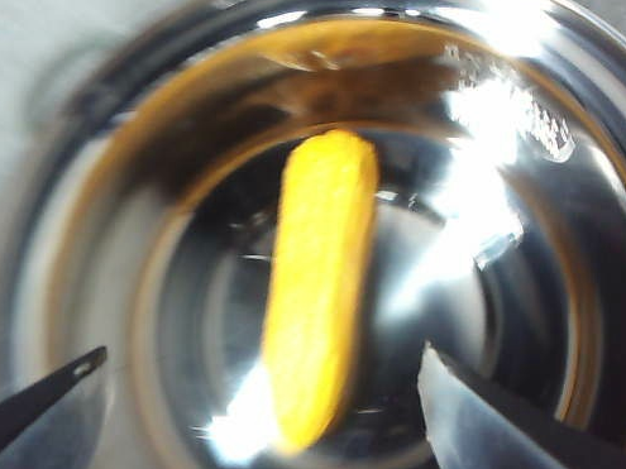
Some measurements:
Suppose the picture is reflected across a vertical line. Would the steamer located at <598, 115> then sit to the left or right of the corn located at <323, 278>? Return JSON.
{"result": "left"}
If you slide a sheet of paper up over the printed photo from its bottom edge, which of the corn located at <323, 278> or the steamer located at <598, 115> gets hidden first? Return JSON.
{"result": "the corn"}
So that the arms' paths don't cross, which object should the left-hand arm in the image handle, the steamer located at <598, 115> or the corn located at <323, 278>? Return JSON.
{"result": "the corn"}
